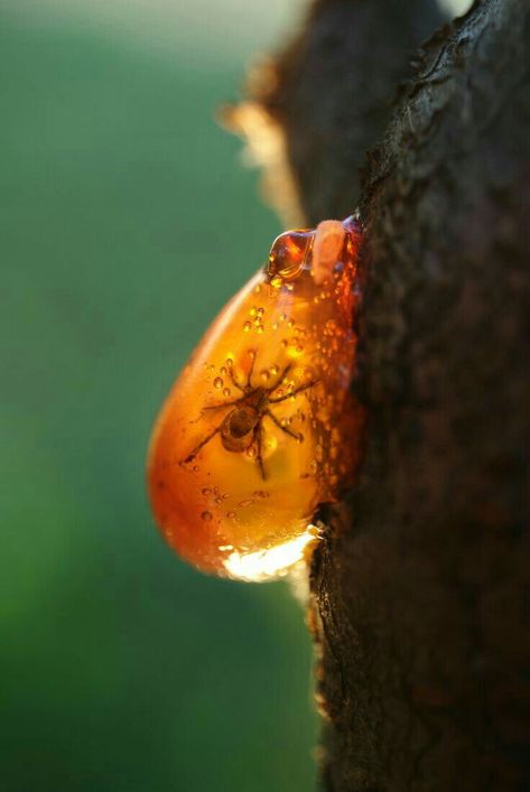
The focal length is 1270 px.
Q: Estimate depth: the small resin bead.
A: Its depth is about 8.2 cm.
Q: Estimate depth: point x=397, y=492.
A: Its depth is about 7.5 cm.
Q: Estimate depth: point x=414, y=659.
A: Its depth is about 7.5 cm.
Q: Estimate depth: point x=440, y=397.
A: Its depth is about 7.2 cm.
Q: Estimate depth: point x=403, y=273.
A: Its depth is about 7.5 cm.
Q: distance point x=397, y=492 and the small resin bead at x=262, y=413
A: Close to 1.2 cm.
